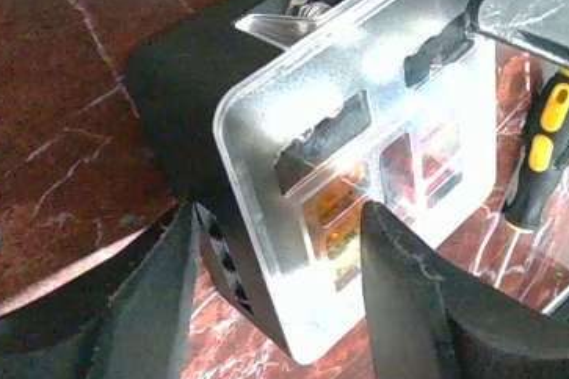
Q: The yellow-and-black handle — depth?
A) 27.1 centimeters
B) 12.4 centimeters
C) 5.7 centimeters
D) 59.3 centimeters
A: A
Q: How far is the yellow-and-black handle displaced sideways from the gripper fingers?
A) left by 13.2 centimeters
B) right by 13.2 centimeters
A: B
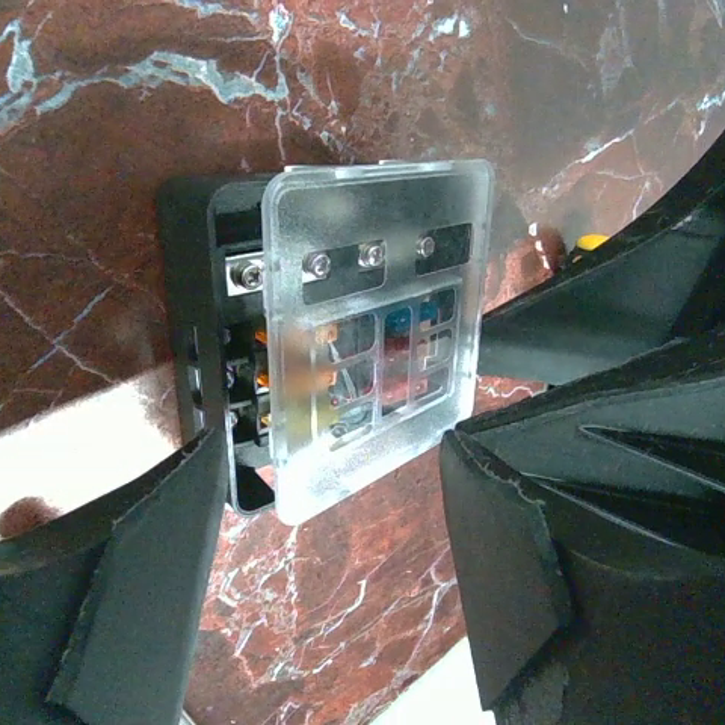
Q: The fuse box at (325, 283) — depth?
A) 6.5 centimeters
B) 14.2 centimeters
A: B
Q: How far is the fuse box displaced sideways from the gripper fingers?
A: Right by 0.4 centimeters
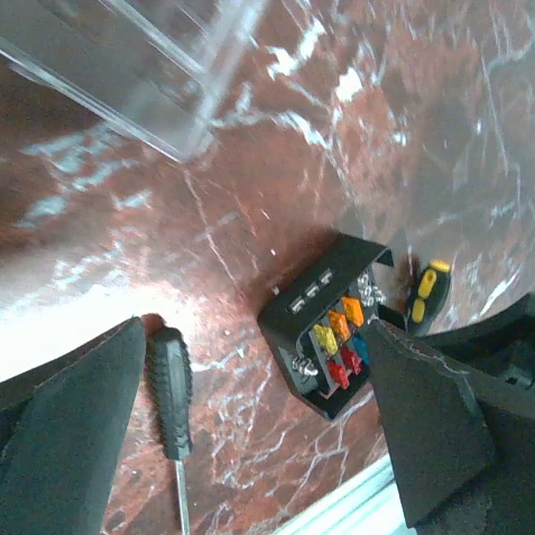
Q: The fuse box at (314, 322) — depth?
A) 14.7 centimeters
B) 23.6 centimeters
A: B
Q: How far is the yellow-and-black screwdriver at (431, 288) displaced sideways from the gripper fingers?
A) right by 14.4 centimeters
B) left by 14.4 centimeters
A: A
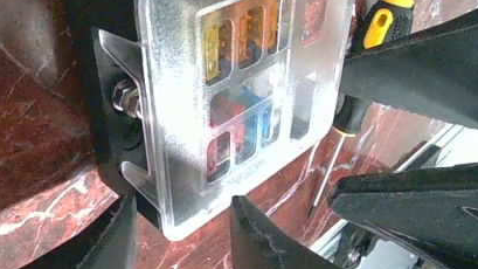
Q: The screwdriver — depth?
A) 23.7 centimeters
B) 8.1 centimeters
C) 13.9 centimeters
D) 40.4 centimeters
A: A
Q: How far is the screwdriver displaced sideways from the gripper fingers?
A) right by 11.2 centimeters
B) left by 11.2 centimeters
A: A
